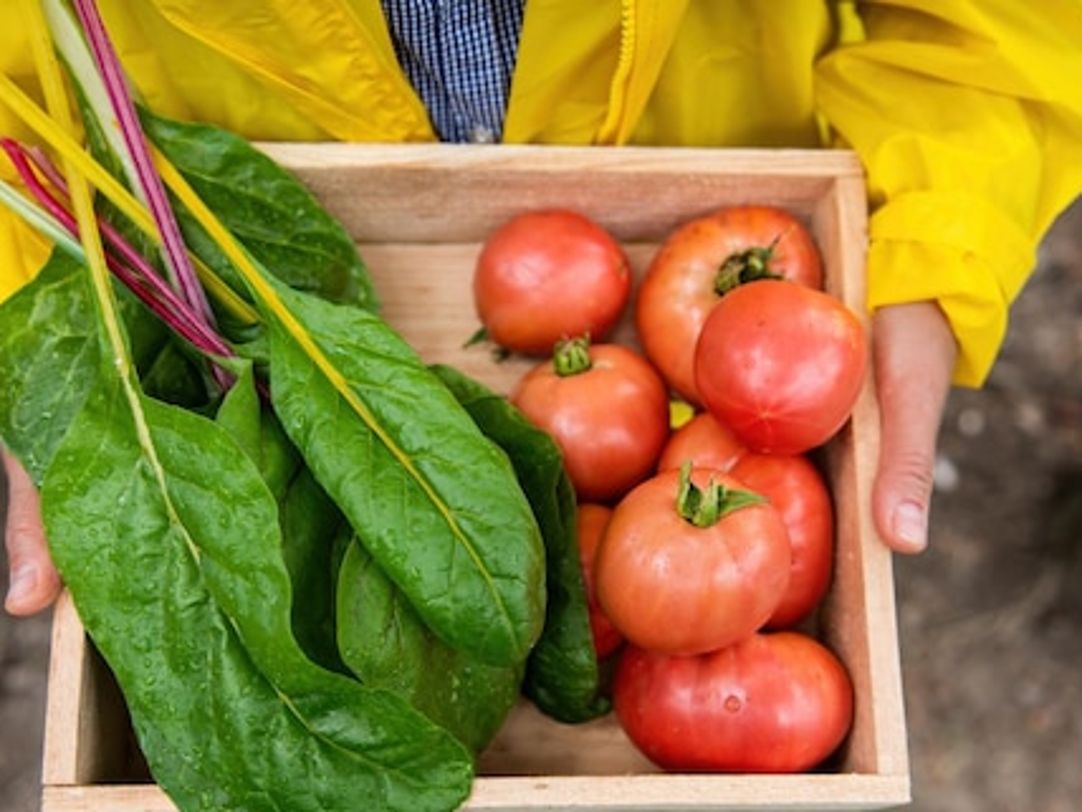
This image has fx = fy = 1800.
(1) Estimate, in the real 3D scene, the distance from the ripe tomato at <736, 707> to the wooden crate at <438, 319>. Use m. Leave out the unit.
Solution: 0.233
(2) How far back from the lens is the green leaf at <236, 653> (m)? Leave out the unit.
Solution: 0.648
(3) I want to know how far the green leaf at <236, 653> is from the tomato stem at <709, 499>. Use m. Leave out the unit.
Solution: 0.188
(4) What's the distance from my viewpoint to the wooden crate (m)? Leave out the unit.
Solution: 0.820
(5) distance camera the spot at <428, 279>
Use m. Leave out the unit.
Solution: 0.823
(6) Tell me how far it is between the spot at <137, 626> and the spot at <428, 279>. Use m. Leave out the unit.
Solution: 0.249
(7) In terms of distance from the camera, does the spot at <810, 598> exceed the spot at <137, 626>? Return a boolean.
Solution: true
(8) What distance is there between the spot at <810, 598> and the spot at <168, 226> (m)? Leave out the unit.
Solution: 0.302
